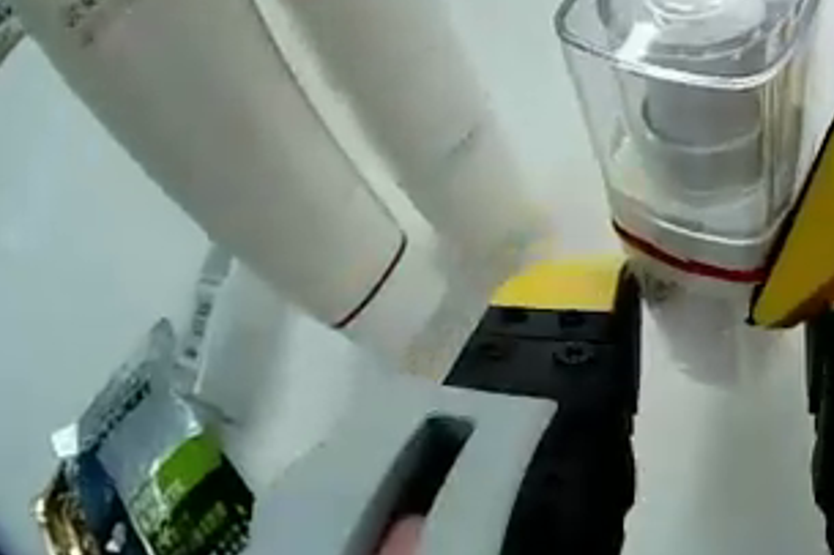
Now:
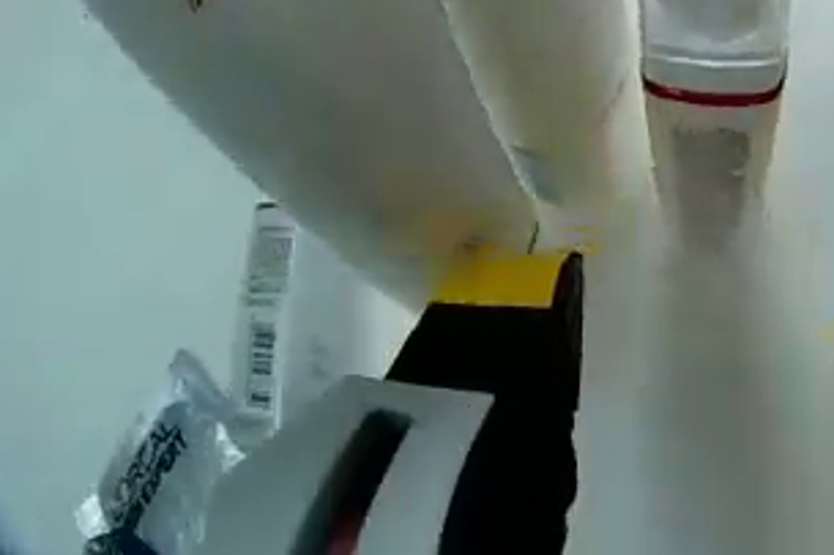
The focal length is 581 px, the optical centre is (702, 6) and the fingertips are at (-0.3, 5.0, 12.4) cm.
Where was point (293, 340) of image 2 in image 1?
[222, 312]
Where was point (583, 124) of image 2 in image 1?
[437, 150]
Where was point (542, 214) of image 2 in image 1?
[411, 232]
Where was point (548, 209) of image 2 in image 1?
[418, 227]
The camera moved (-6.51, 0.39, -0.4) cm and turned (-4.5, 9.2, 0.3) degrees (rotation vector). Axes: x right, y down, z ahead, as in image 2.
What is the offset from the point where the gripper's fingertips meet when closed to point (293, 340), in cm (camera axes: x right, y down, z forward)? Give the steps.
Match in image 1: (222, 312)
Lens distortion: too large to triangulate
Depth by eye ≈ 11.0 cm
Right of the camera ≈ -11.3 cm
Down from the camera ≈ 9.2 cm
Offset = (right, down, depth) - fingertips = (-11.3, 9.2, 11.0) - (-0.3, 5.0, 12.4) = (-11.0, 4.2, -1.4) cm
Between the fingers? no
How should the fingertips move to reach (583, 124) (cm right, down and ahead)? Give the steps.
Match in image 1: (437, 150)
Lens distortion: too large to triangulate
Depth by eye ≈ 13.6 cm
Right of the camera = (x - centre x) × depth / focal length = (583 - 702) × 13.6 / 581 = -2.8 cm
Down from the camera = (y - centre y) × depth / focal length = (124 - 6) × 13.6 / 581 = 2.8 cm
Offset = (right, down, depth) - fingertips = (-2.8, 2.8, 13.6) - (-0.3, 5.0, 12.4) = (-2.5, -2.2, 1.2) cm
Between the fingers? no
